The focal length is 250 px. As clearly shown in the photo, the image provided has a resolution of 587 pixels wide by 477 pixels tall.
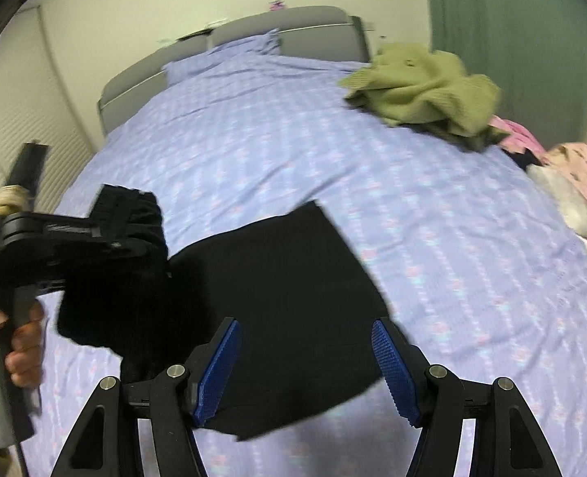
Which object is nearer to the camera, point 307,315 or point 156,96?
point 307,315

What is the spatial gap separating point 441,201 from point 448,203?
0.038ft

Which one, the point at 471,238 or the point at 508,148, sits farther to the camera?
the point at 508,148

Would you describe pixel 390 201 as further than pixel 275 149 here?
No

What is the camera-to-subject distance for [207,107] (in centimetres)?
93.6

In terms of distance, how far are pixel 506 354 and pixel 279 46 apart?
5.251 ft

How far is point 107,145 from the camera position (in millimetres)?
1100

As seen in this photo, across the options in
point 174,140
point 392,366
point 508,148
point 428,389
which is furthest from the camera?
point 174,140

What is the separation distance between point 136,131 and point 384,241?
124.6cm

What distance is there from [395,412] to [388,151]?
466 mm

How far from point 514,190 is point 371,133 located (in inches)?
13.79

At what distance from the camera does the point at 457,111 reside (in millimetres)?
408

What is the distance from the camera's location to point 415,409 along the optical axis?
57 mm

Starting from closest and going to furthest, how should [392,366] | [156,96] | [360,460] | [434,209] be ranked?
1. [392,366]
2. [360,460]
3. [434,209]
4. [156,96]

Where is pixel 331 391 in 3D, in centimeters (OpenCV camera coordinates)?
(3.9, 16.0, 22.6)

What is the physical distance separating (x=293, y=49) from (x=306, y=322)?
147.2 centimetres

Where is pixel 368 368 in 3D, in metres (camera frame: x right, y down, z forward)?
(0.080, 0.139, 0.235)

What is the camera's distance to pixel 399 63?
1.878 feet

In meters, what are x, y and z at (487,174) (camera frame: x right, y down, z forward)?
(0.396, -0.139, 0.393)

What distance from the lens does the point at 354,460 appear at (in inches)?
7.07

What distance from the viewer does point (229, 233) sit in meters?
0.39

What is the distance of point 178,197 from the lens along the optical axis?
1.626 feet

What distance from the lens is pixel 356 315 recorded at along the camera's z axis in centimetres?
27.5
